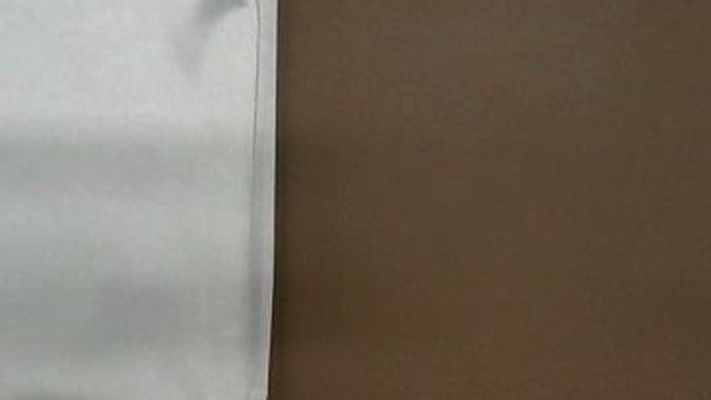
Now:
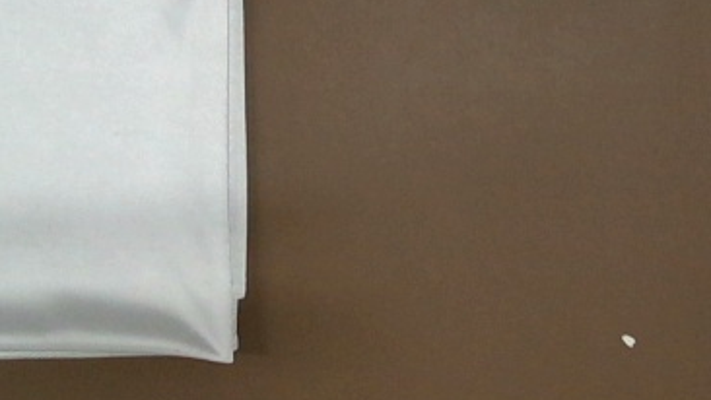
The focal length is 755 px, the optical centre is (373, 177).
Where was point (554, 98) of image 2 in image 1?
[666, 166]
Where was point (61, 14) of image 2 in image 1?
[42, 39]
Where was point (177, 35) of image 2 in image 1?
[191, 72]
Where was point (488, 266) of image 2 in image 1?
[571, 373]
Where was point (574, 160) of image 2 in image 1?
[686, 244]
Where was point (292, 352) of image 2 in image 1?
out of view
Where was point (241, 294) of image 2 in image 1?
out of view
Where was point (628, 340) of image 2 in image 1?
out of view
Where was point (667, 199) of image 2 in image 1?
out of view
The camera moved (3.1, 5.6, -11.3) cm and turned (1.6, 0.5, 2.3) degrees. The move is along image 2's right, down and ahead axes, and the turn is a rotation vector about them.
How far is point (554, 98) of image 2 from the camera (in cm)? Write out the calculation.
Match in image 1: (666, 166)
Lens distortion: small
Corrected for the turn = (666, 166) rotated by (-1.6, -0.5, -2.3) degrees = (658, 176)
Disparity in x = 658 − 554 = 104 px
Pixels from centre = 658 − 373 = 285 px
Depth = (focal length × move right − pixels from centre × move ahead) ÷ disparity = (755 × 3.1 − 285 × (-11.3)) ÷ 104 = (2340.5 − (-3220.5)) ÷ 104 = 5561 ÷ 104 = 53.5 cm
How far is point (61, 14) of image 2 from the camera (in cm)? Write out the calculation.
Match in image 1: (42, 39)
Lens distortion: small
Corrected for the turn = (42, 39) rotated by (-1.6, -0.5, -2.3) degrees = (31, 74)
Disparity in y = 74 − 14 = 60 px
Pixels from centre = 74 − 177 = -103 px
Depth = (focal length × move down − pixels from centre × move ahead) ÷ disparity = (755 × 5.6 − (-103) × (-11.3)) ÷ 60 = (4228 − 1163.9) ÷ 60 = 3064.1 ÷ 60 = 51.1 cm
